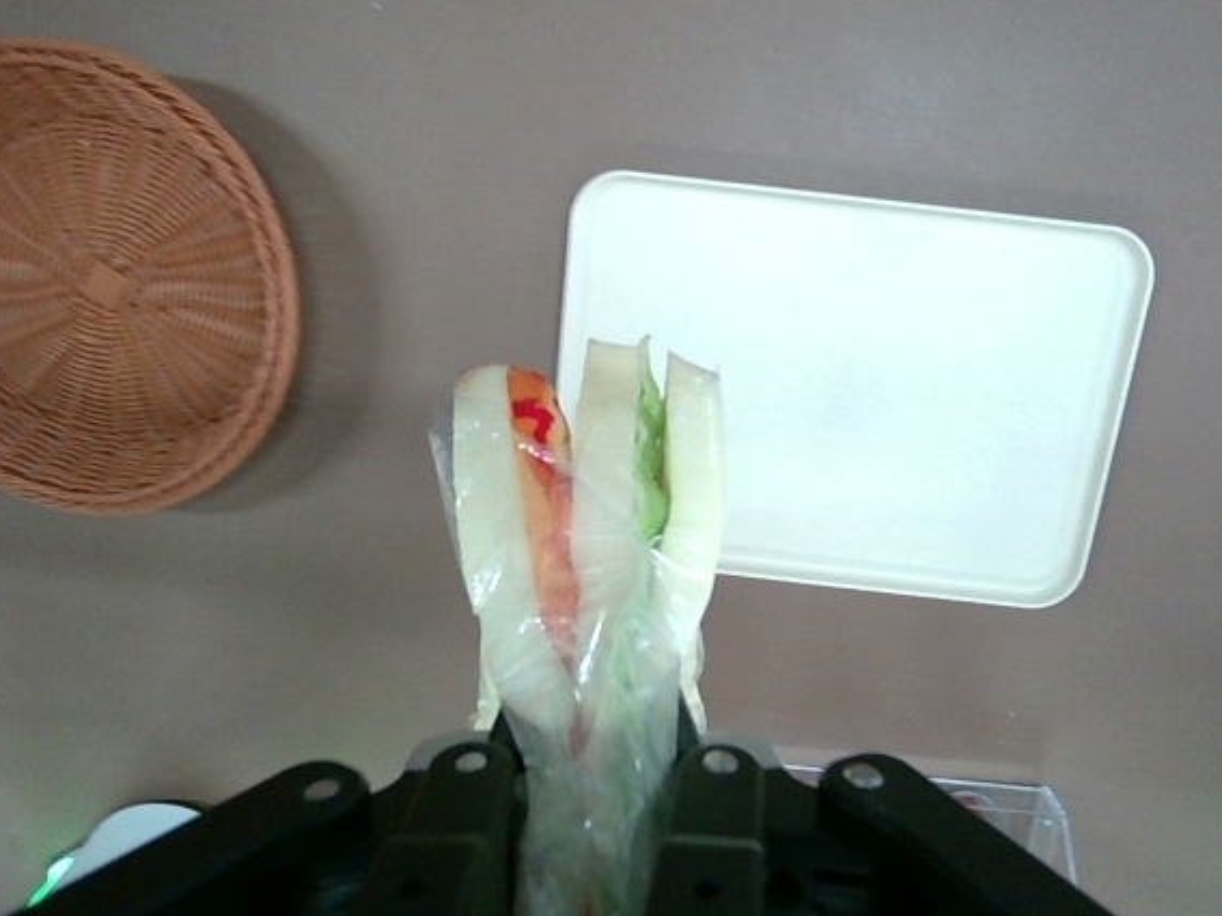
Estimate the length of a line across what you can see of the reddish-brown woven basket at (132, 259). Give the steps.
Physical size ~ 27.9 cm
Edge pixels: (135, 63), (135, 511)
Size in pixels = 511 - 63 = 448 px
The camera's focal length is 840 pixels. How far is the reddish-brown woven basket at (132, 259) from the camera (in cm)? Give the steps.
Depth = focal length * physical size / size in pixels = 840 * 27.9 / 448 = 52.3 cm
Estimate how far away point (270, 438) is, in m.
0.592
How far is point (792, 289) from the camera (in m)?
0.554
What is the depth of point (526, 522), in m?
0.139
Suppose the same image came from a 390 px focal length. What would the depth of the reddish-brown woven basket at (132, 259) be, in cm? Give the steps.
Depth = focal length * physical size / size in pixels = 390 * 27.9 / 448 = 24.3 cm
